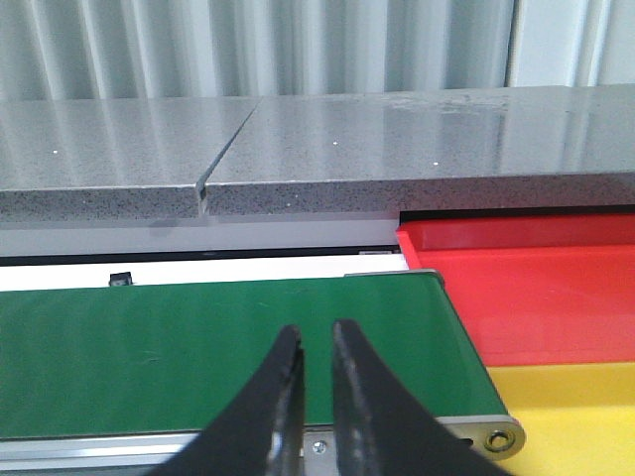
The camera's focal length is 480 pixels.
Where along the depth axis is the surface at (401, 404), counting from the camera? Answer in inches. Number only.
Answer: 3.1
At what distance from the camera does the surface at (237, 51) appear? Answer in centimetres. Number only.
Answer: 99.6
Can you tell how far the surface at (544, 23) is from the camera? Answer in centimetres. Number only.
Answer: 93.1
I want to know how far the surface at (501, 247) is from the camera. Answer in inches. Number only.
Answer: 21.5
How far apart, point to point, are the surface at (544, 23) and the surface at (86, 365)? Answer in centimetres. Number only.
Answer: 97.1
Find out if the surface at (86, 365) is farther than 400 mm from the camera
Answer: Nope
